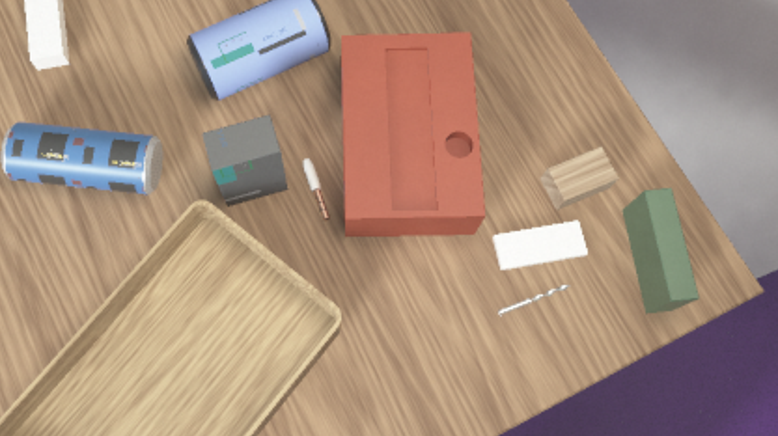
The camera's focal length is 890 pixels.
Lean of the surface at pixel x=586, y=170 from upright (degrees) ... 90
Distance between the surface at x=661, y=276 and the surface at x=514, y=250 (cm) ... 12
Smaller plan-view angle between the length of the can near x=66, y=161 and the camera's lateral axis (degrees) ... 5
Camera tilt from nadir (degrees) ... 15
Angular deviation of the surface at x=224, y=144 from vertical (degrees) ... 90
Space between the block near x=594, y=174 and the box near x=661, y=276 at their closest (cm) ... 2
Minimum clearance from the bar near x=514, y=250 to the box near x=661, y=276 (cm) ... 4
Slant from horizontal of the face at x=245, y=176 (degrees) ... 90
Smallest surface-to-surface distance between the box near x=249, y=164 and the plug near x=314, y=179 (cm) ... 2
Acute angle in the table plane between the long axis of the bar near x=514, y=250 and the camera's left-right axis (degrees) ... 11
